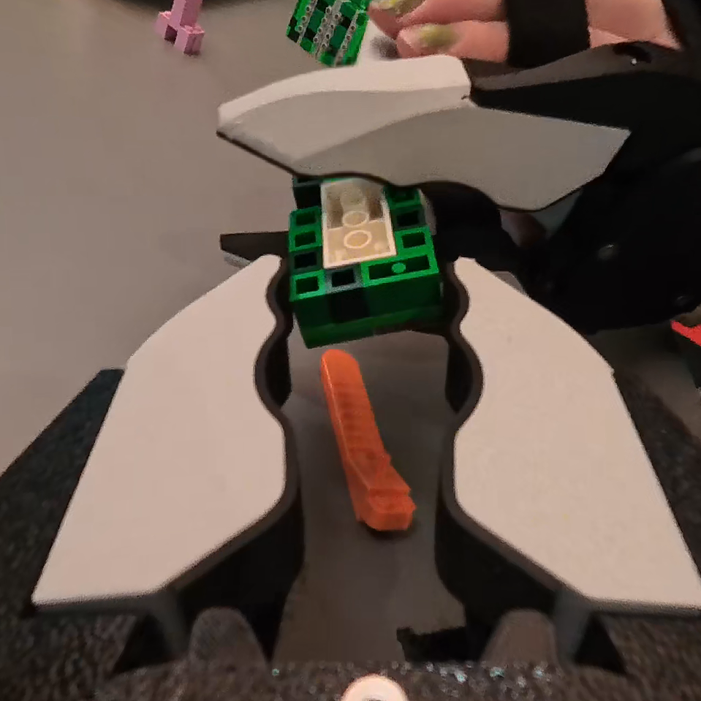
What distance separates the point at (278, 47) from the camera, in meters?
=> That's 0.443 meters.
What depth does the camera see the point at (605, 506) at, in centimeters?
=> Roughly 7.3 centimeters.
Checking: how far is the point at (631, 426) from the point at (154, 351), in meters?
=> That's roughly 0.074 meters.
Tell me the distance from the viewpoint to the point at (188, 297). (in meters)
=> It's 0.222 meters away.
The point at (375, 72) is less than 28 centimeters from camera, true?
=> Yes.
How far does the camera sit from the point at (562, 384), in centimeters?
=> About 9.1 centimeters.
